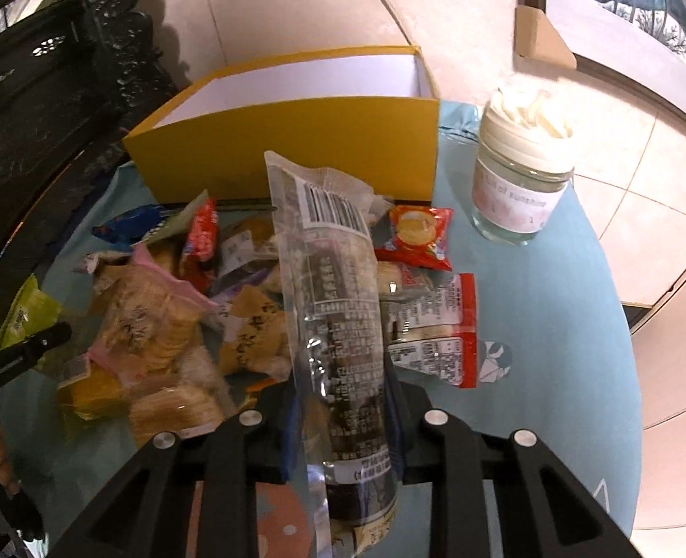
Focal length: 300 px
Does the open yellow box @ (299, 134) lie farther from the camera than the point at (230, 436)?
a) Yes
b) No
a
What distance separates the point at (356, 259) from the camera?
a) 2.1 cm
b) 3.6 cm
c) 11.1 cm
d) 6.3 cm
c
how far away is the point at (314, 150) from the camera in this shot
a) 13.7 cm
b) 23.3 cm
b
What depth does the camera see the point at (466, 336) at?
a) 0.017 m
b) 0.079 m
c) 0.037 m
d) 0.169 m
d
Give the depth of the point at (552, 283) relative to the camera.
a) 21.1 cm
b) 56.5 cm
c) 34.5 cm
a
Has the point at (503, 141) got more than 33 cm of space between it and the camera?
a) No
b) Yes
a
